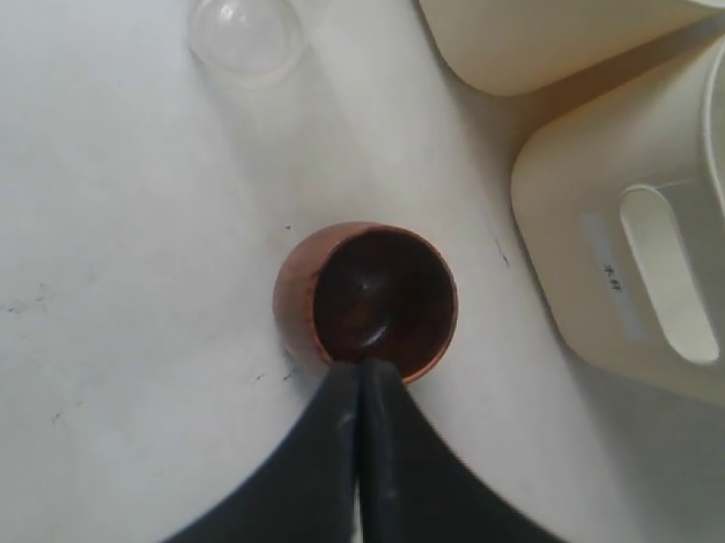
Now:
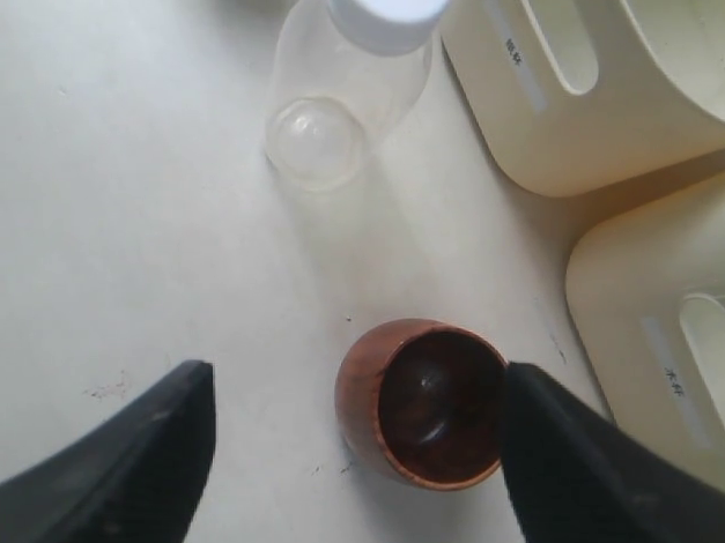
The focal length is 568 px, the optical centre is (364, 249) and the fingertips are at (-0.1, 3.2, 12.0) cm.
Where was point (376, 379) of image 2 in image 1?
[311, 280]
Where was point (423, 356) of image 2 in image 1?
[363, 258]
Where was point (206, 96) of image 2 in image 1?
out of view
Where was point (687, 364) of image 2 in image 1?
[625, 259]
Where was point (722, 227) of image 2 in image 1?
[668, 112]
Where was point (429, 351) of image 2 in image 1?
[369, 253]
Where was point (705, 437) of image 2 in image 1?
[641, 329]
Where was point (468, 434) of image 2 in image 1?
[409, 335]
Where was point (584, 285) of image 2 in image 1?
[528, 186]
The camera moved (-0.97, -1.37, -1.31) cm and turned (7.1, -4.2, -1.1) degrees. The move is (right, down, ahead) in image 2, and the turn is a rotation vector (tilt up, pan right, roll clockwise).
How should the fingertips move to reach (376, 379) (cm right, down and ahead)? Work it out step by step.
In image 1: (311, 280)
Lens distortion: small
With the camera's turn undone = (311, 280) rotated by (-7.1, 4.2, 1.1) degrees = (351, 351)
Shift in y = 351 - 379 = -28 px
Pixels from centre = 351 - 249 = 102 px
Depth = (focal length * move down - pixels from centre * move ahead) / shift = (568 * (-1.37) - 102 * (-1.31)) / (-28) = (-778.16 - (-133.62)) / (-28) = -644.54 / (-28) = 23.0 cm
Right of the camera = (x - centre x) * depth / focal length = (376 - 364) * 23.0 / 568 = 0.5 cm
Down from the camera = (y - centre y) * depth / focal length = (379 - 249) * 23.0 / 568 = 5.3 cm
Offset = (right, down, depth) - fingertips = (0.5, 5.3, 23.0) - (-0.1, 3.2, 12.0) = (0.6, 2.1, 11.0) cm
Between the fingers? no
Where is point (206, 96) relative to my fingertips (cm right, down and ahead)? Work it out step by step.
In image 1: out of view, so can't triangulate
Estimated depth ≈ 31.3 cm
Right of the camera = (x - centre x) * depth / focal length = (206 - 364) * 31.3 / 568 = -8.7 cm
Down from the camera = (y - centre y) * depth / focal length = (96 - 249) * 31.3 / 568 = -8.4 cm
Offset = (right, down, depth) - fingertips = (-8.7, -8.4, 31.3) - (-0.1, 3.2, 12.0) = (-8.6, -11.6, 19.3) cm
Between the fingers? no
